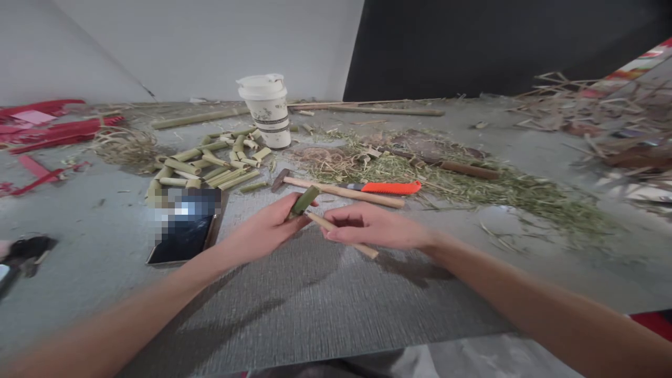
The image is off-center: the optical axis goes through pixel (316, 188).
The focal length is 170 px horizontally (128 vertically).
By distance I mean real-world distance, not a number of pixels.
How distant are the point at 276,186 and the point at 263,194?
3.3 cm

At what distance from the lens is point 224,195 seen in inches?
12.99

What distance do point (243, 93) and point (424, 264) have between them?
18.88 inches

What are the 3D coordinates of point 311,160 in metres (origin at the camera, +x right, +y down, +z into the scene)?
(-0.013, -0.092, 0.403)

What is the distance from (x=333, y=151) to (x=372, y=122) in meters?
0.26

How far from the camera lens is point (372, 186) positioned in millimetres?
336

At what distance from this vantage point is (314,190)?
0.23 metres

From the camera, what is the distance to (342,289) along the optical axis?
8.83 inches

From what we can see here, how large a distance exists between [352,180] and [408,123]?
0.39 m

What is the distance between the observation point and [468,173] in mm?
378

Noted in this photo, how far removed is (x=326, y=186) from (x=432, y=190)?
22.5 cm

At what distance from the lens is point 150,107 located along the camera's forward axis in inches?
22.58

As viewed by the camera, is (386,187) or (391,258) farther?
(386,187)

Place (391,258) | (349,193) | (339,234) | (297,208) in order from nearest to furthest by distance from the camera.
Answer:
(339,234) < (297,208) < (391,258) < (349,193)

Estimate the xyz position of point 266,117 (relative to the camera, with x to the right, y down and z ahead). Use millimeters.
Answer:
(-102, -191, 334)

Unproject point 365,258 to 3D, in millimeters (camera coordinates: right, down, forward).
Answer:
(74, 142, 253)

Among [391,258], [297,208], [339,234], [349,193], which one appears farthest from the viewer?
[349,193]

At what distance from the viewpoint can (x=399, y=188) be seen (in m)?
0.34

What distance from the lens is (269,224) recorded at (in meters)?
0.20

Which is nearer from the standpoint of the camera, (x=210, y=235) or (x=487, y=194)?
(x=210, y=235)

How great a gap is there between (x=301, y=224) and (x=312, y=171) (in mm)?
188

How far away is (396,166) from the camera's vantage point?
0.39 metres

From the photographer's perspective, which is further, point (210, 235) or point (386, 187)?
point (386, 187)
